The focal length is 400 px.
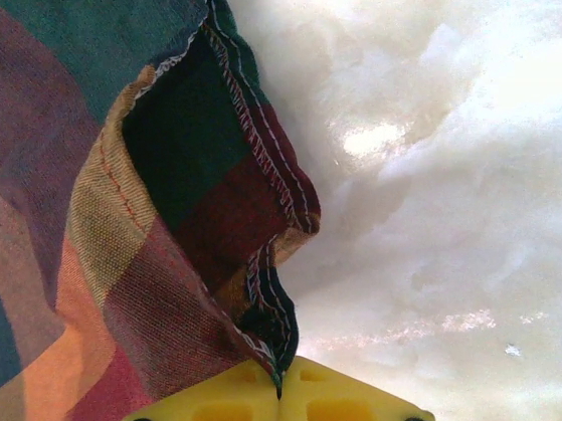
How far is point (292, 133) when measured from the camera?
13.1cm

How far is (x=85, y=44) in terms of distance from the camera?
0.459ft

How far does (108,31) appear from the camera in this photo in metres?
0.136

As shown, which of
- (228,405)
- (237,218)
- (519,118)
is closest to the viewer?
(228,405)

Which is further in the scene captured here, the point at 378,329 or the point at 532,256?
the point at 378,329

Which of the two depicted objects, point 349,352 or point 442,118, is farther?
point 349,352

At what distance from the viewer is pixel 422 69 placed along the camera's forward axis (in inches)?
4.48

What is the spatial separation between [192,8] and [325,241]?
0.285ft

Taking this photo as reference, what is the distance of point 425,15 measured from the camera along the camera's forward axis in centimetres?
11.0

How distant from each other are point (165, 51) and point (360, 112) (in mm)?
66

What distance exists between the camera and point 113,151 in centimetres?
9.0

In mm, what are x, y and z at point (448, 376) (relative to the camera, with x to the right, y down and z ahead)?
(59, 58, 136)

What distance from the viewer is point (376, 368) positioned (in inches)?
5.69

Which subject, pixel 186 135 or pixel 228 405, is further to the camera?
pixel 186 135

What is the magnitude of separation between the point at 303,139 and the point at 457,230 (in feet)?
0.185

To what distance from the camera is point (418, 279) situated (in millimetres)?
130

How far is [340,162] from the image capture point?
0.129 meters

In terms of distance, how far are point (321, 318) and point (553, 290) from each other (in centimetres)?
7.4

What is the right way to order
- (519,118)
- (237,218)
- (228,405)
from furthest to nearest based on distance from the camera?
(237,218) > (519,118) > (228,405)

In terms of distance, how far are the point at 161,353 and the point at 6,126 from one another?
0.124 m

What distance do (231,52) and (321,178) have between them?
0.049m

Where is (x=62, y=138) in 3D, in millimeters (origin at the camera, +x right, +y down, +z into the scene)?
(-83, -27, 149)

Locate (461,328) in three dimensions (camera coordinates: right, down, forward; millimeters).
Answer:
(60, 39, 130)
